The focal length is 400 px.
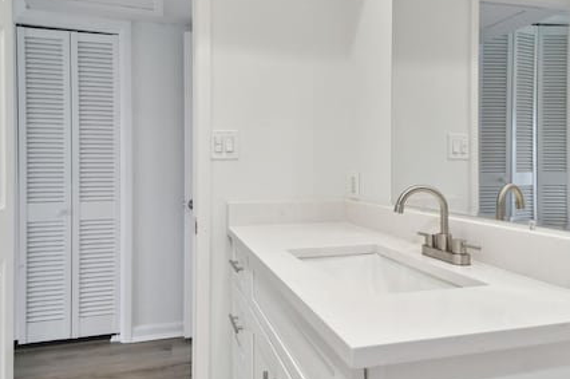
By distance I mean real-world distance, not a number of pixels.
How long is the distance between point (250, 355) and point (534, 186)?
0.95 metres

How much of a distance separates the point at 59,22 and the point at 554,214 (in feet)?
9.30

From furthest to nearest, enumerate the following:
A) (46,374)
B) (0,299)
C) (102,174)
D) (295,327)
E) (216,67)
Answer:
(102,174)
(46,374)
(216,67)
(0,299)
(295,327)

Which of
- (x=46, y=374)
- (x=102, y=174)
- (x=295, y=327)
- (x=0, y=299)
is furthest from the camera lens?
(x=102, y=174)

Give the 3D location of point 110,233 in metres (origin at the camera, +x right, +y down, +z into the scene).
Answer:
(-1.20, 0.30, 2.68)

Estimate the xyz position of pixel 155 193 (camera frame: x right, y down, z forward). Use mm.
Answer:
(-907, 23, 2734)

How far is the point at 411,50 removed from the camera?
4.75 feet

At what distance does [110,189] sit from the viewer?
2.66 metres

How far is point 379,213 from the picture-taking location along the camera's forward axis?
5.20 ft

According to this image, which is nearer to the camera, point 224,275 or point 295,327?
point 295,327

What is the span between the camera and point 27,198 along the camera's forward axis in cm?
248

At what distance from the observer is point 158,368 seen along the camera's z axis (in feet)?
7.76

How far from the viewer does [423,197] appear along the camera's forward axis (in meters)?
1.44

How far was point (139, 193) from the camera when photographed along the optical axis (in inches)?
106

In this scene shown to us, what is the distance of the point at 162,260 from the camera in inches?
109

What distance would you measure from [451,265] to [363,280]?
0.33m

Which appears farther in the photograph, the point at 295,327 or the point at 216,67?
the point at 216,67

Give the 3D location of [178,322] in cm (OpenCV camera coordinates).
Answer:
(-75, 92, 282)

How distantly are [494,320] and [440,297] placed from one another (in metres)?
0.12

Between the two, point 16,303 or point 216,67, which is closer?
point 216,67

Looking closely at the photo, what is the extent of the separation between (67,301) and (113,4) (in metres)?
1.95

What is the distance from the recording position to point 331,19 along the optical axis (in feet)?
5.91

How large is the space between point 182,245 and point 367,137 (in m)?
1.63
